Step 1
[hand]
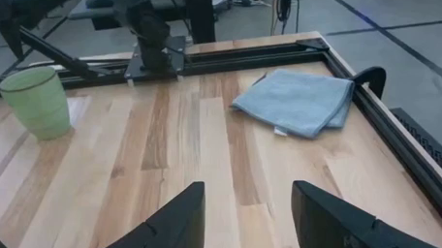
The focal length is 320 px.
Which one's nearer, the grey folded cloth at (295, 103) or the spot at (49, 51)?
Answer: Going with the grey folded cloth at (295, 103).
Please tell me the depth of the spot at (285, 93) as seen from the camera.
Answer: The camera is 560 mm from the spot at (285, 93).
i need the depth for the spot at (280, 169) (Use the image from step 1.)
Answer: 434 mm.
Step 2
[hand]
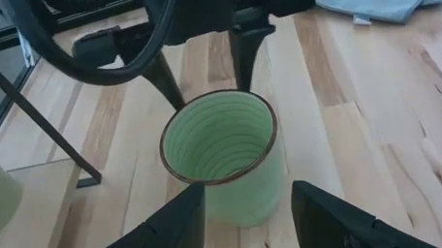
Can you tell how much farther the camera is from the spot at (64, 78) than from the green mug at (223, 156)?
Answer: Around 262 mm, I think.
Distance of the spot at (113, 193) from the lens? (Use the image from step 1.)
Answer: 423 mm or so.
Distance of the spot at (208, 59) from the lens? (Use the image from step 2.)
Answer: Around 471 mm.
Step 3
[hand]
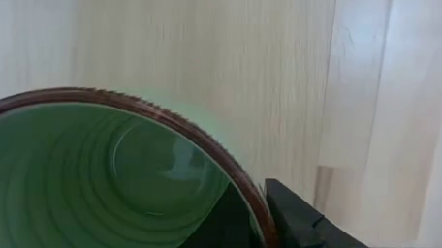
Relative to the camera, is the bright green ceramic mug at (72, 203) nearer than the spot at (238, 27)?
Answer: yes
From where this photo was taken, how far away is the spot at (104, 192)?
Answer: 145 mm, roughly.
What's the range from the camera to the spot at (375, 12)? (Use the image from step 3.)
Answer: Somewhere near 202 mm.
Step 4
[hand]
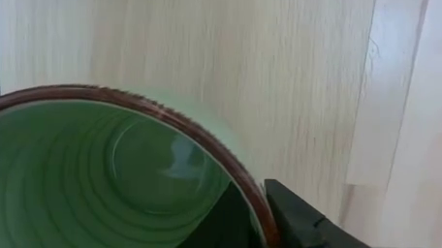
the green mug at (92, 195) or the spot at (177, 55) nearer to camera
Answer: That's the green mug at (92, 195).
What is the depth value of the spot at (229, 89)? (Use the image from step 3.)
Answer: The camera is 174 mm from the spot at (229, 89).
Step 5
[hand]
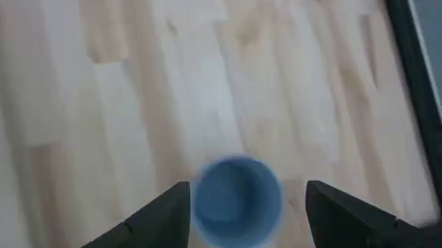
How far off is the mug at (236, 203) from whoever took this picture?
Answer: Around 375 mm.
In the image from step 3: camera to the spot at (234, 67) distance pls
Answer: Estimated at 172 mm.
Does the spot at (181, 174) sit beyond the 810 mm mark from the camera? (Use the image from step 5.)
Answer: no
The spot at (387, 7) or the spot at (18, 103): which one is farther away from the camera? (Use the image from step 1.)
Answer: The spot at (387, 7) lies farther out.
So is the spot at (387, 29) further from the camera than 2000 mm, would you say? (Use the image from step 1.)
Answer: yes
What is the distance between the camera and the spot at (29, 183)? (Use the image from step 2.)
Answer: Around 333 mm.
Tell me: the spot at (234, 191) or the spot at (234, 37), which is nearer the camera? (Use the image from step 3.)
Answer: The spot at (234, 191) is the nearer one.
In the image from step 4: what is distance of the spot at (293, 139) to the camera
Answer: Estimated at 165 mm.
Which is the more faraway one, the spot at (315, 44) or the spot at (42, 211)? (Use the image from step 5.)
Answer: The spot at (315, 44) is farther.
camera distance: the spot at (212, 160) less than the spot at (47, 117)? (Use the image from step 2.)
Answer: yes
